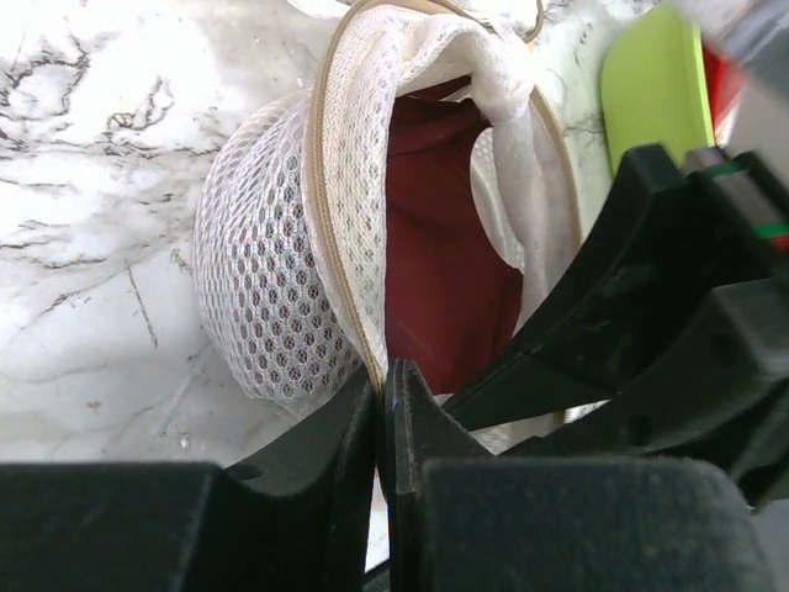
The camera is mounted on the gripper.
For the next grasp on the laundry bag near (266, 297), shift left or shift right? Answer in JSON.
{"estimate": "left"}
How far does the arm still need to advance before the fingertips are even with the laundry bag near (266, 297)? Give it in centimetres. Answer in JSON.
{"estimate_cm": 1.1}
